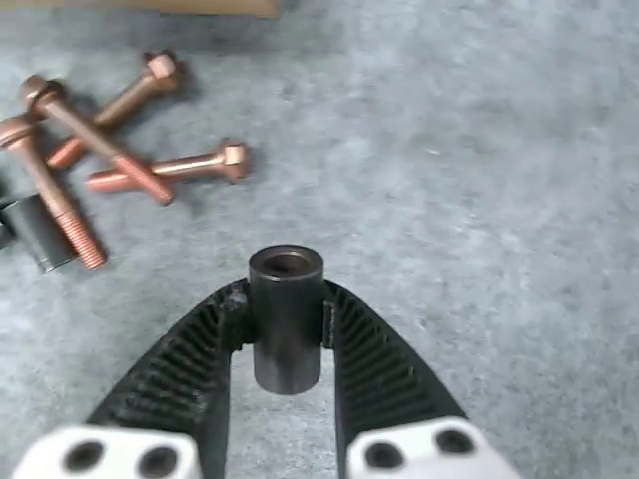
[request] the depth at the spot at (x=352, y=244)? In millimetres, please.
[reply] 209 millimetres.
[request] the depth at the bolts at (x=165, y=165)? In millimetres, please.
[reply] 196 millimetres.
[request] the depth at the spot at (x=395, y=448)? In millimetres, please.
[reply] 76 millimetres.
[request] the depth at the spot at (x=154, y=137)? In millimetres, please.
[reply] 201 millimetres.
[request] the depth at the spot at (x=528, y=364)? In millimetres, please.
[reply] 223 millimetres.
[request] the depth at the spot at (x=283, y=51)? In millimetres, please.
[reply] 190 millimetres.
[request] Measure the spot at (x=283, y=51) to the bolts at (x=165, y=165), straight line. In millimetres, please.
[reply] 70 millimetres.
